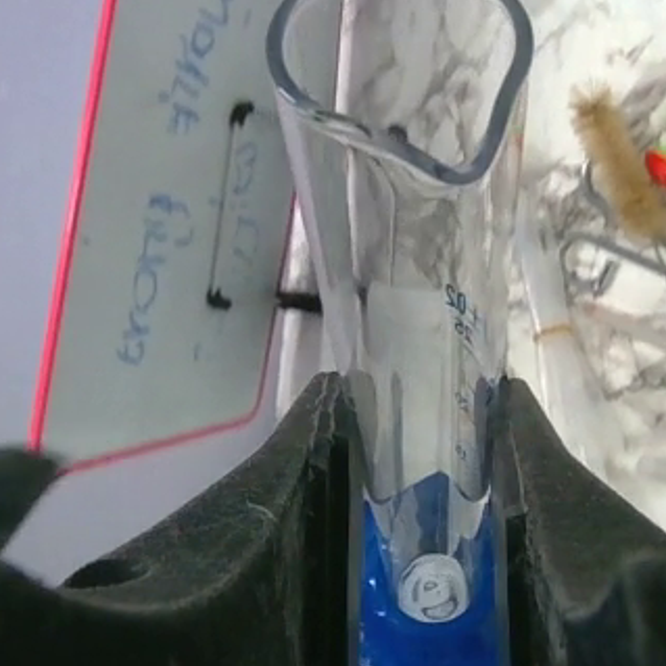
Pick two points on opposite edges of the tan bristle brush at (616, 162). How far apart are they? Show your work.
Actual size ~ 9.3 cm
Endpoints: (581, 91), (656, 242)
Apparent size = sqrt((656 - 581)**2 + (242 - 91)**2) = 169 px
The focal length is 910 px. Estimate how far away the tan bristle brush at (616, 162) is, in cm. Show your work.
Distance from the camera = focal length * actual size / apparent size = 910 * 9.3 / 169 = 50.1 cm
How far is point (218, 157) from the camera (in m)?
0.659
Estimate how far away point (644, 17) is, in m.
0.495
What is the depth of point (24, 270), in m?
0.771
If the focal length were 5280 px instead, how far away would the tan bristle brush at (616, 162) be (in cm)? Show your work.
Distance from the camera = focal length * actual size / apparent size = 5280 * 9.3 / 169 = 290.6 cm
